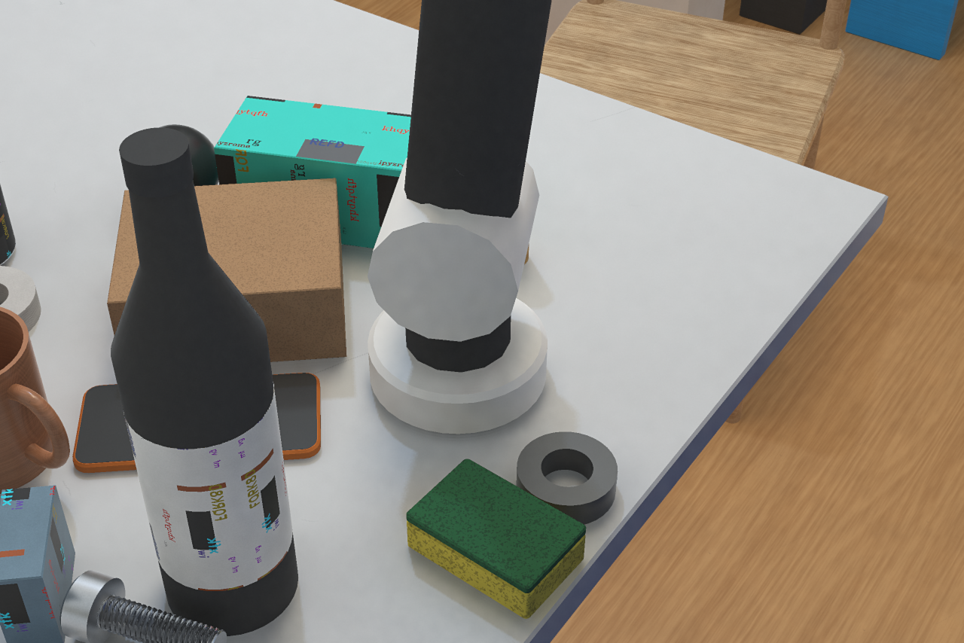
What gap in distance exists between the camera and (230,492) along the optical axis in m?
0.705

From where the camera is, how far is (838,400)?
2217mm

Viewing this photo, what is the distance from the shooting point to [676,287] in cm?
101.1

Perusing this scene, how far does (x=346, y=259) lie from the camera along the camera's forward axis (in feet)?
3.396

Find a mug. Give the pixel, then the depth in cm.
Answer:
(23,410), 83.6 cm

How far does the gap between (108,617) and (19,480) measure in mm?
145

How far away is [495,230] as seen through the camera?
0.809 metres

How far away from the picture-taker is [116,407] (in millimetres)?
903

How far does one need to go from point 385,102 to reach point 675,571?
0.992 meters

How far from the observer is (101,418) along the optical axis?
0.896 meters

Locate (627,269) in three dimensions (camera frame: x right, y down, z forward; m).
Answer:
(0.108, -0.038, 1.027)

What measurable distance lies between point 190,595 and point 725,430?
150.6 centimetres

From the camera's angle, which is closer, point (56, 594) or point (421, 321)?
point (56, 594)

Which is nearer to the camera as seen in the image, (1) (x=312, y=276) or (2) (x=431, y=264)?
(2) (x=431, y=264)

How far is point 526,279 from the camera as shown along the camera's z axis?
3.338 feet

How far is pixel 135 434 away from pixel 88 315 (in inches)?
12.66

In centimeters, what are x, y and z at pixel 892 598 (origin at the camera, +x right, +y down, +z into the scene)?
(56.6, 38.3, 191.9)

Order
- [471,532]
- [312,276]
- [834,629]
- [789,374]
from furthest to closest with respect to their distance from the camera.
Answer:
[789,374]
[834,629]
[312,276]
[471,532]
